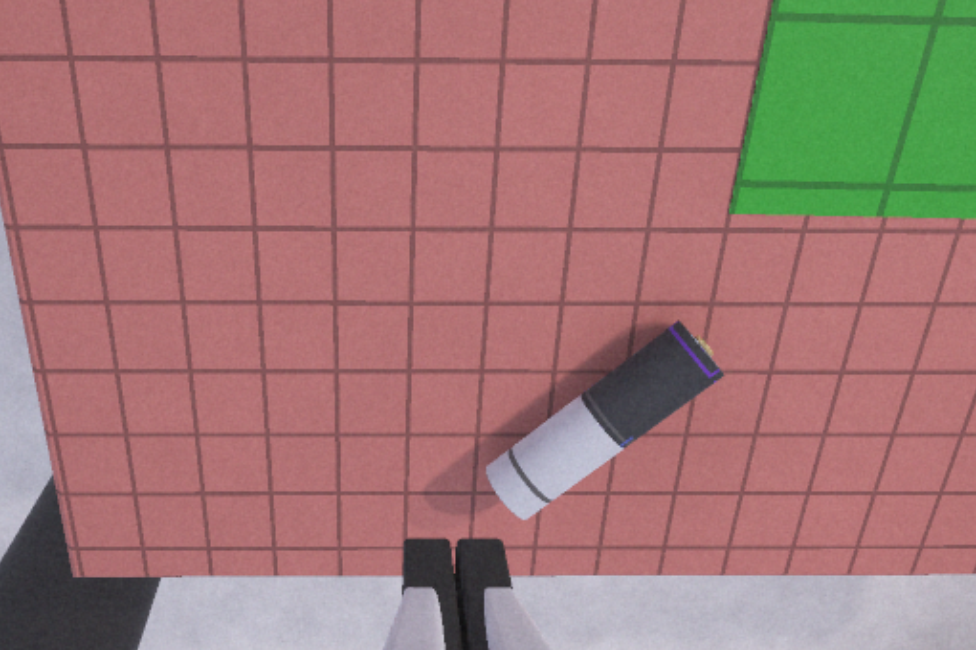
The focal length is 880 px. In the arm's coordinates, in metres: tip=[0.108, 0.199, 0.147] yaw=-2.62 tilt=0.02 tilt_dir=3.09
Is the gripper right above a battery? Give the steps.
Battery: at (603, 421)
Going straight down, the gripper lands at: (414, 287)
Error right in the image ≈ 0.049 m
Error up in the image ≈ -0.029 m
Image right, in the arm's axes = (cos(yaw), sin(yaw)) = (cos(-2.62), sin(-2.62)) = (-0.867, -0.498)
Image up, in the arm's axes = (-sin(yaw), cos(yaw)) = (0.498, -0.867)
Move = error right * image right + error up * image up = 0.049 * (-0.867, -0.498) + (-0.029) * (0.498, -0.867) = (-0.057, 0.001) m
Goal = tip + move = (0.108, 0.199) + (-0.057, 0.001) = (0.051, 0.200) m
Length of the move = sqrt((-0.057)^2 + 0.001^2) = 0.057 m
Lined up (within 0.02 m)? 0.057 >= 0.02, so no
